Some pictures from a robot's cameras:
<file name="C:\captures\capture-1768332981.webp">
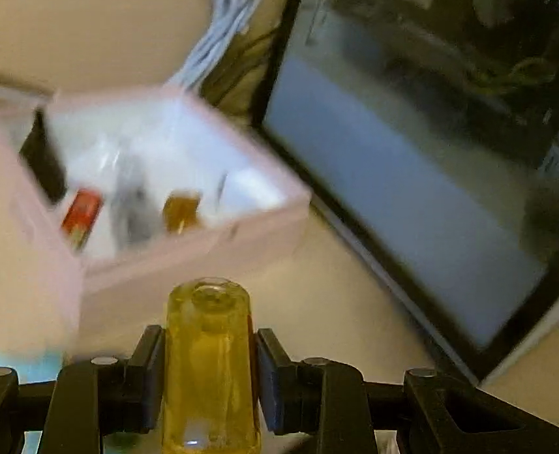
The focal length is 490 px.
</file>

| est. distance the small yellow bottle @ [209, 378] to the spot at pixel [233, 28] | 42.9 centimetres |
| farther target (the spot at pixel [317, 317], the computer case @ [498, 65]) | the spot at pixel [317, 317] |
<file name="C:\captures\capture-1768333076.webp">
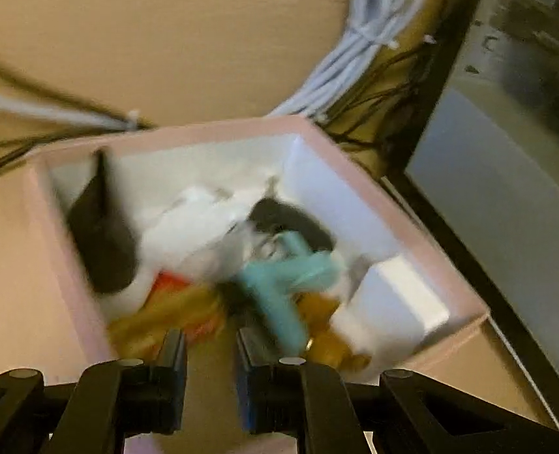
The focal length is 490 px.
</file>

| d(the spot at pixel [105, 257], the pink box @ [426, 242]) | 19.0 centimetres |
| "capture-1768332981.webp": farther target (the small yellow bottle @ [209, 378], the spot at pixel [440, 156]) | the spot at pixel [440, 156] |
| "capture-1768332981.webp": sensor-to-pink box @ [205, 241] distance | 32.7 centimetres |
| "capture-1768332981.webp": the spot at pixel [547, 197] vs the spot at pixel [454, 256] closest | the spot at pixel [547, 197] |
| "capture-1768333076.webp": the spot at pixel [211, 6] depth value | 32.8 centimetres |
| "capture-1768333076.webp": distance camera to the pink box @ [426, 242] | 29.2 centimetres |
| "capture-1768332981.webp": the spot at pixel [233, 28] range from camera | 47.7 centimetres |
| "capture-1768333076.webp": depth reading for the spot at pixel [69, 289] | 21.4 centimetres |
